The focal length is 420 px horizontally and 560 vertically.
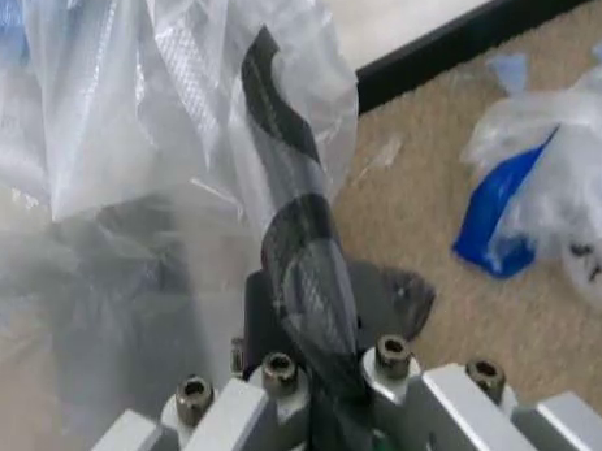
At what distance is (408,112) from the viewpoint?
0.53 meters

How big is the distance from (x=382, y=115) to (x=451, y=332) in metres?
0.22

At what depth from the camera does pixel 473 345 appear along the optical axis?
40.4cm

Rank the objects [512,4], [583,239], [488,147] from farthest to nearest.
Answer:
1. [512,4]
2. [488,147]
3. [583,239]

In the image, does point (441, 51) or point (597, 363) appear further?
point (441, 51)

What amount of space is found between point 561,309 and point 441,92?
0.23 meters

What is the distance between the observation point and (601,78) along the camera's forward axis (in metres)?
0.36

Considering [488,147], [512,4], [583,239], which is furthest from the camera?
[512,4]

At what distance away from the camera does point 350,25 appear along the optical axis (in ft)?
1.57

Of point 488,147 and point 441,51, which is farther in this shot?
point 441,51

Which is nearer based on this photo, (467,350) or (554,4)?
(467,350)

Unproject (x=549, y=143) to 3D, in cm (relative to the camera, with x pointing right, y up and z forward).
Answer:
(19.9, 4.9, 36.3)

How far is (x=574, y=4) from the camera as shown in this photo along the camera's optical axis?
0.52 m

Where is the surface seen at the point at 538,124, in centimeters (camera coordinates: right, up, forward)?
(19.7, 6.3, 37.5)

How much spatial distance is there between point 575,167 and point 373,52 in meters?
0.24

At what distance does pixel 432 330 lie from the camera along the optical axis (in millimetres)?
419

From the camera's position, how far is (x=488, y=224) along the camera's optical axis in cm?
40.7

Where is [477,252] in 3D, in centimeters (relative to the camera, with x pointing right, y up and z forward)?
(16.9, -2.0, 42.3)

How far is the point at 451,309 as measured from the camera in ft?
1.39

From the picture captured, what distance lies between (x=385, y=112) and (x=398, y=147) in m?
0.04

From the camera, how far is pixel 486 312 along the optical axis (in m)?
0.41

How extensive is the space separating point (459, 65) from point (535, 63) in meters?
0.08
